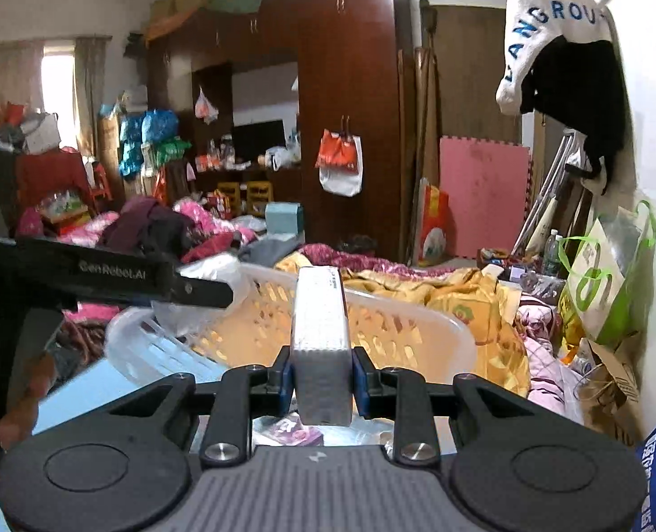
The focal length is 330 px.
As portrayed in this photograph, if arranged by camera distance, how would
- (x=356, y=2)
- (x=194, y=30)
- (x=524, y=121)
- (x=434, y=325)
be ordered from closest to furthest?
(x=434, y=325) < (x=356, y=2) < (x=524, y=121) < (x=194, y=30)

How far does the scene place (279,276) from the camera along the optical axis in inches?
14.13

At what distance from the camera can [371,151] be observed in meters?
2.28

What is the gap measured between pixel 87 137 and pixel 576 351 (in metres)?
4.30

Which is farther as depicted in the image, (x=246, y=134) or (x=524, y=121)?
(x=246, y=134)

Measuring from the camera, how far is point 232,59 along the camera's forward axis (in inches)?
96.23

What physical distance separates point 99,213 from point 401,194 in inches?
112.54

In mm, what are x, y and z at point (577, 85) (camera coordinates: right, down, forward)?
(792, -578, 718)

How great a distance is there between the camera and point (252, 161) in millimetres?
2931

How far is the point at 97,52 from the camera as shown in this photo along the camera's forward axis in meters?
2.53

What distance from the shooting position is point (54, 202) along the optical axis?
2.15 meters

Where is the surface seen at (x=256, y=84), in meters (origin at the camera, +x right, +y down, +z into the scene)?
(-0.719, -1.846, 2.973)

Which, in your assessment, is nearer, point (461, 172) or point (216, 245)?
point (216, 245)

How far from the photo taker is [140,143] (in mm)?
2859

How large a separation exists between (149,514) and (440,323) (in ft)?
0.90

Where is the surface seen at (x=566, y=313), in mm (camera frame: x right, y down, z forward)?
(751, 144, 849)

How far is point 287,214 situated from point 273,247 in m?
1.08

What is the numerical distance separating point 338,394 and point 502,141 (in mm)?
2773

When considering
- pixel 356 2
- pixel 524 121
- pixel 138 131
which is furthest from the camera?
pixel 138 131

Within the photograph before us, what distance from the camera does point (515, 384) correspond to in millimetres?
654

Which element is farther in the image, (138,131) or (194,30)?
(138,131)

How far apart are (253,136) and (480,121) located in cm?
201.7

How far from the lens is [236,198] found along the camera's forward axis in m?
2.85
